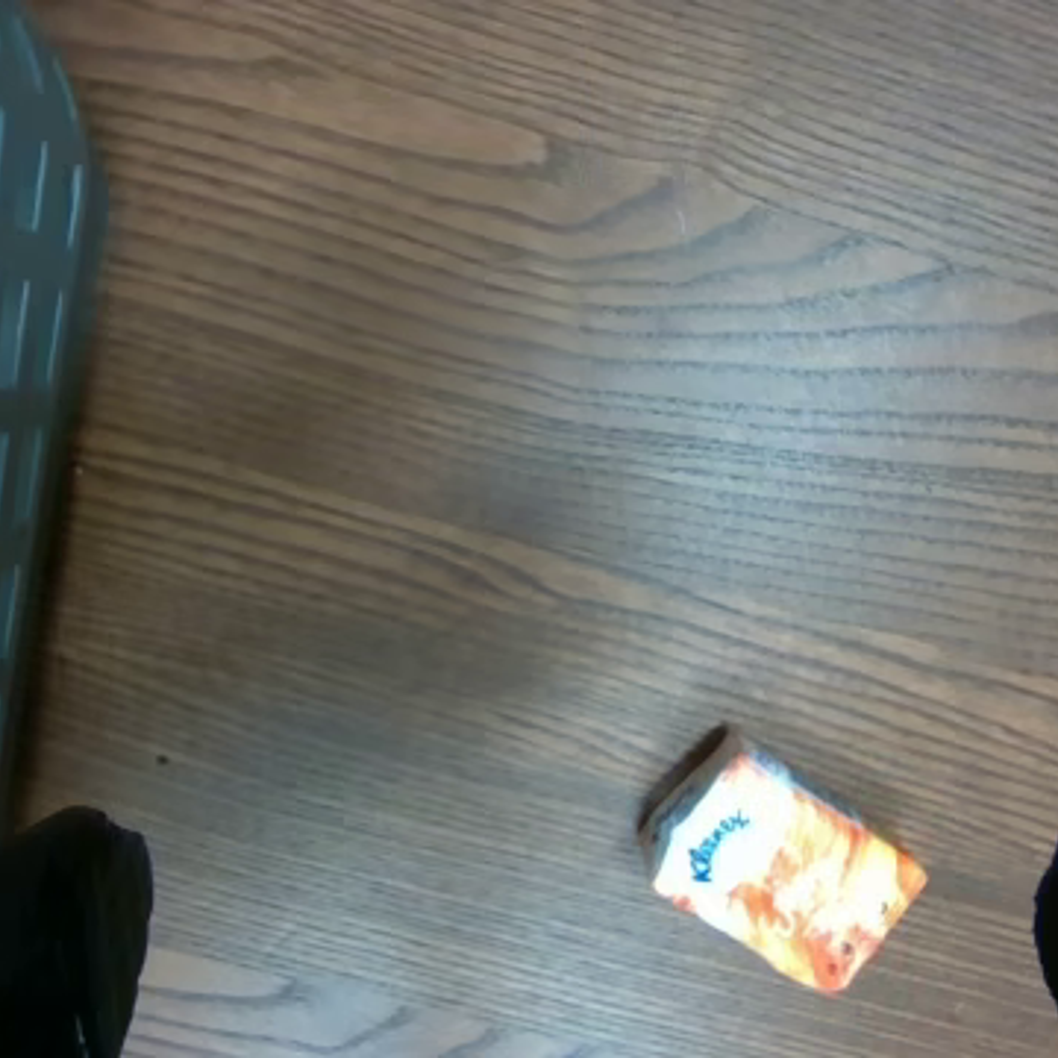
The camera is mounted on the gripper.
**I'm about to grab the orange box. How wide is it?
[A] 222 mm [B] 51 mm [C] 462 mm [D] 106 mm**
[B]

